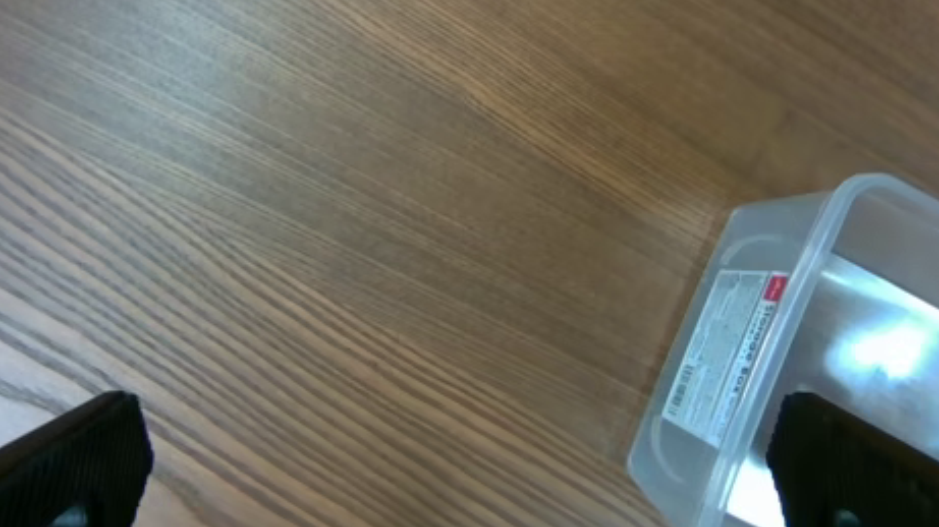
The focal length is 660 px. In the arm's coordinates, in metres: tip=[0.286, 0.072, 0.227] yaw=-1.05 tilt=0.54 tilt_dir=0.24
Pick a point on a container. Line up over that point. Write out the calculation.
Container: pixel (874, 304)
Going straight down, the gripper lands at: (384, 286)
Gap right in the picture ≈ 0.280 m
Gap up in the picture ≈ -0.012 m
Picture right, in the arm's axes = (cos(yaw), sin(yaw)) = (cos(-1.05), sin(-1.05)) = (0.498, -0.867)
Picture up, in the arm's axes = (-sin(yaw), cos(yaw)) = (0.867, 0.498)
Move = gap right × picture right + gap up × picture up = 0.280 × (0.498, -0.867) + (-0.012) × (0.867, 0.498) = (0.129, -0.249) m
Goal = tip + move = (0.286, 0.072) + (0.129, -0.249) = (0.415, -0.177) m
Length of the move = √(0.129² + (-0.249)²) = 0.280 m
Lined up before the move (within 0.02 m)? 0.280 ≥ 0.02, so no
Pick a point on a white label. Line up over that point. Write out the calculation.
White label: pixel (705, 391)
Going straight down, the gripper lands at: (384, 286)
Gap right in the picture ≈ 0.142 m
Gap up in the picture ≈ -0.044 m
Picture right, in the arm's axes = (cos(yaw), sin(yaw)) = (cos(-1.05), sin(-1.05)) = (0.498, -0.867)
Picture up, in the arm's axes = (-sin(yaw), cos(yaw)) = (0.867, 0.498)
Move = gap right × picture right + gap up × picture up = 0.142 × (0.498, -0.867) + (-0.044) × (0.867, 0.498) = (0.033, -0.145) m
Goal = tip + move = (0.286, 0.072) + (0.033, -0.145) = (0.319, -0.073) m
Length of the move = √(0.033² + (-0.145)²) = 0.149 m
Lined up before the move (within 0.02 m)? 0.149 ≥ 0.02, so no
